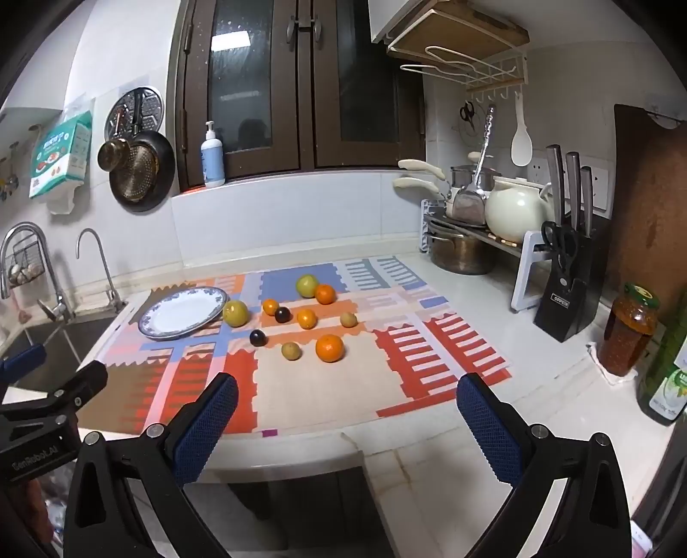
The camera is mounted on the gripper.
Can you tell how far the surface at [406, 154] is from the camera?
Approx. 72.6 centimetres.
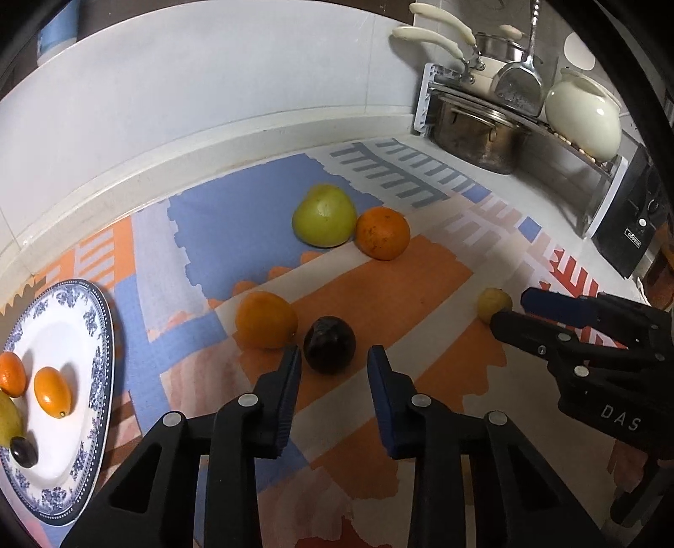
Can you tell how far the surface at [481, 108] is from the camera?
Approx. 30.2 centimetres.
